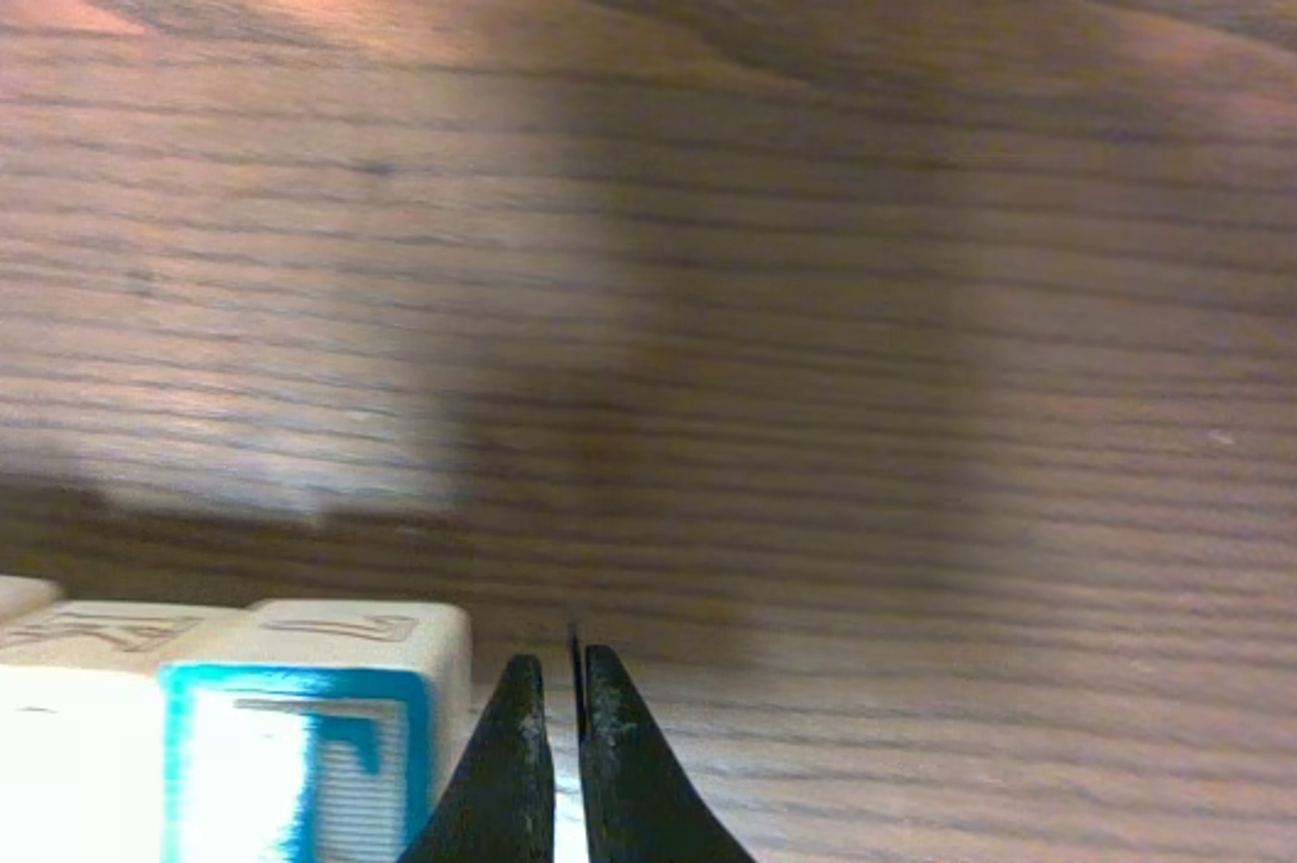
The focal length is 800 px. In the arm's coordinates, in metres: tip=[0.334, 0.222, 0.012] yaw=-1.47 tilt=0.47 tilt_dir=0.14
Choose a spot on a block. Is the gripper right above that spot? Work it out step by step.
Block: at (319, 697)
Going straight down, the gripper lands at: (547, 679)
Error right in the image ≈ -0.023 m
Error up in the image ≈ 0.006 m, after correcting for the viewing angle (in raw pixels, the point is below the landing spot)
Image right, in the arm's axes = (cos(yaw), sin(yaw)) = (cos(-1.47), sin(-1.47)) = (0.101, -0.995)
Image up, in the arm's axes = (-sin(yaw), cos(yaw)) = (0.995, 0.101)
Move = error right × image right + error up × image up = -0.023 × (0.101, -0.995) + 0.006 × (0.995, 0.101) = (0.004, 0.023) m
Goal = tip + move = (0.334, 0.222) + (0.004, 0.023) = (0.338, 0.245) m
Distance to move = √(0.004² + 0.023²) = 0.023 m
Lined up (within 0.02 m)? 0.023 ≥ 0.02, so no
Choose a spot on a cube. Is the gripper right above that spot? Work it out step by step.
Cube: at (20, 771)
Going straight down, the gripper lands at: (547, 679)
Error right in the image ≈ -0.057 m
Error up in the image ≈ -0.002 m
Image right, in the arm's axes = (cos(yaw), sin(yaw)) = (cos(-1.47), sin(-1.47)) = (0.101, -0.995)
Image up, in the arm's axes = (-sin(yaw), cos(yaw)) = (0.995, 0.101)
Move = error right × image right + error up × image up = -0.057 × (0.101, -0.995) + (-0.002) × (0.995, 0.101) = (-0.008, 0.057) m
Goal = tip + move = (0.334, 0.222) + (-0.008, 0.057) = (0.326, 0.279) m
Distance to move = √((-0.008)² + 0.057²) = 0.058 m
Lined up (within 0.02 m)? 0.058 ≥ 0.02, so no
